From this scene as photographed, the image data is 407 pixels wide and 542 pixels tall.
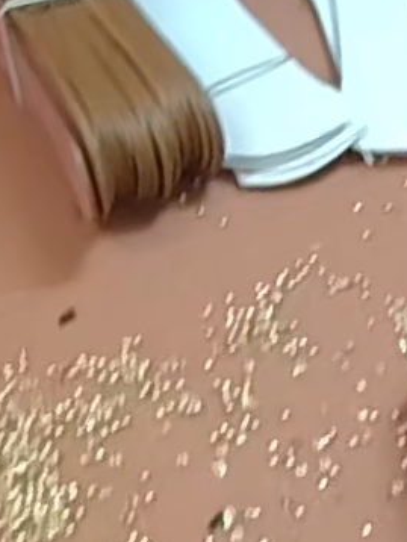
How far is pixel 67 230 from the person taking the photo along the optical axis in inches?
18.15

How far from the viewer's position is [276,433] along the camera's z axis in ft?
1.331

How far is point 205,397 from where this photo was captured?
0.413 metres

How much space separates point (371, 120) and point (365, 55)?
50 millimetres

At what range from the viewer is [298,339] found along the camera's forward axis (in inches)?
16.99

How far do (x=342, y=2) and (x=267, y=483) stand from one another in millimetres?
304

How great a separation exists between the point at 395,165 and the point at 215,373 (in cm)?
16.2

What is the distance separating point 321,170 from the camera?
0.489 metres

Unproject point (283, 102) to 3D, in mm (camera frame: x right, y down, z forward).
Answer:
(44, -93, 501)

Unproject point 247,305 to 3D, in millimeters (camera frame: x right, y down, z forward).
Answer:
(21, 16, 442)

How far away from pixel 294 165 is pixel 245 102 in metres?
0.048

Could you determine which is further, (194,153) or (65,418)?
(194,153)

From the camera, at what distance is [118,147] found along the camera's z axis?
431 millimetres

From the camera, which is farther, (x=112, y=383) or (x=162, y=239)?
(x=162, y=239)

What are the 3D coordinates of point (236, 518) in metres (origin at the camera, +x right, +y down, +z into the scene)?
(0.014, 0.098, 0.384)

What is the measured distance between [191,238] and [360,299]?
8.9cm

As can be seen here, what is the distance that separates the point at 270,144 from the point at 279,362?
124mm

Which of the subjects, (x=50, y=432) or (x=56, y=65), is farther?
(x=56, y=65)

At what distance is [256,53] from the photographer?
51.7cm

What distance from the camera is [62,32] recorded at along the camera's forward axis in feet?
1.516

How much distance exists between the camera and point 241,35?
0.527m
